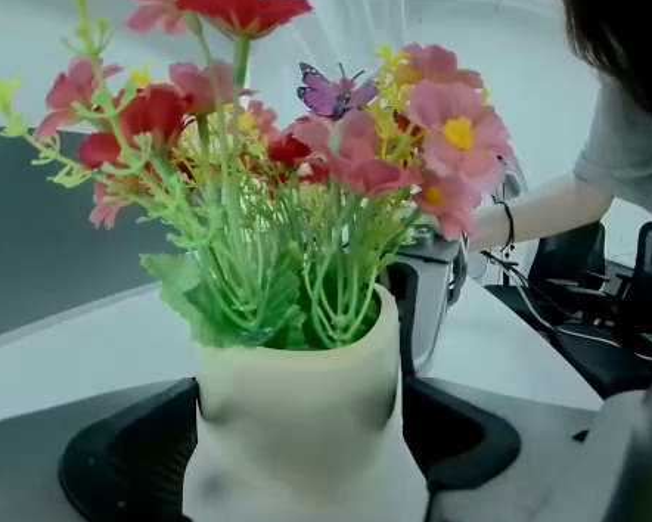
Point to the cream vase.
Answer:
(300,410)

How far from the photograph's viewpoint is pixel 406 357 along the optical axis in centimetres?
10.8

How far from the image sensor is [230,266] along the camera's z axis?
8.5cm

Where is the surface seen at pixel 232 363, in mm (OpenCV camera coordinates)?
(-35, 39, 75)

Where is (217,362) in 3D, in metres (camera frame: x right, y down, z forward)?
(-0.043, 0.041, 0.078)

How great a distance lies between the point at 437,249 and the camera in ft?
0.551

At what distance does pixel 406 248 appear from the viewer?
0.176m

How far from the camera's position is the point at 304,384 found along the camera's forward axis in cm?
7.3

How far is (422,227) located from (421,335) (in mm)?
92

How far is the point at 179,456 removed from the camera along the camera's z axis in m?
0.069

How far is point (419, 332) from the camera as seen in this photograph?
11.9cm

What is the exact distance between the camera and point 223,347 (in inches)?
3.06
